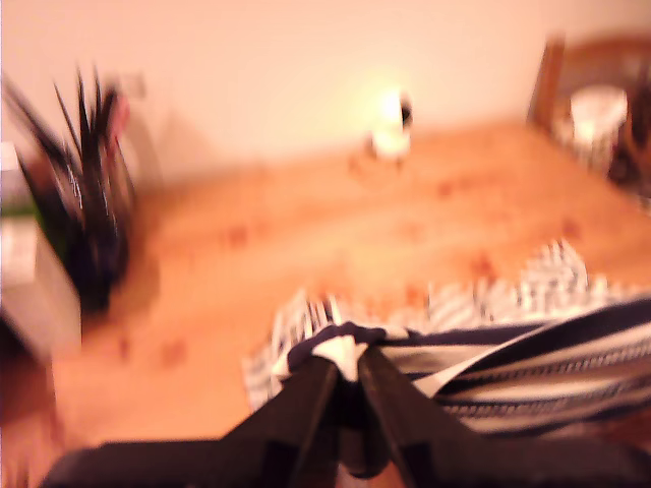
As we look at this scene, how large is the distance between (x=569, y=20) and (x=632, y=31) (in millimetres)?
181

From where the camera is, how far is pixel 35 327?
1.891 ft

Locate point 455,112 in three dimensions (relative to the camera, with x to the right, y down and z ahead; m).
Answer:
(0.262, -0.314, 1.025)

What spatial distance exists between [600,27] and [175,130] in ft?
3.019

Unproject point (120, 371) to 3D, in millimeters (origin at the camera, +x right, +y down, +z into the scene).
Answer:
(-285, 156, 609)

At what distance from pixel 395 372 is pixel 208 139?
2.876 ft

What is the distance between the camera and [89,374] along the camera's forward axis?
1.986 ft

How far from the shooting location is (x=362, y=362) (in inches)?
4.43

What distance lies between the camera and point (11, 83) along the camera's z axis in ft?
2.438

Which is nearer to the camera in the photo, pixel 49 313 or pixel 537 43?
pixel 49 313

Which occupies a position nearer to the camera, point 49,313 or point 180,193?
point 49,313

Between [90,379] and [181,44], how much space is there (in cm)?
55.4

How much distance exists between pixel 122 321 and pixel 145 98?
15.96 inches

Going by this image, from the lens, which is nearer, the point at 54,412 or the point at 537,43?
the point at 54,412

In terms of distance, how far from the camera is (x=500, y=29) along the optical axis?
936 millimetres

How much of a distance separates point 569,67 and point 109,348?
107.3 cm

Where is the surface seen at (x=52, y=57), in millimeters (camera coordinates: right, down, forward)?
(-456, -315, 739)

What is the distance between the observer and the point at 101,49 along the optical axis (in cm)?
75.3

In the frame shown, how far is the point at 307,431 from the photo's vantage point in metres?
0.082

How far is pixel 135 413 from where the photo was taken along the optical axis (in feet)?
1.854

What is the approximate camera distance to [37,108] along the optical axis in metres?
0.778
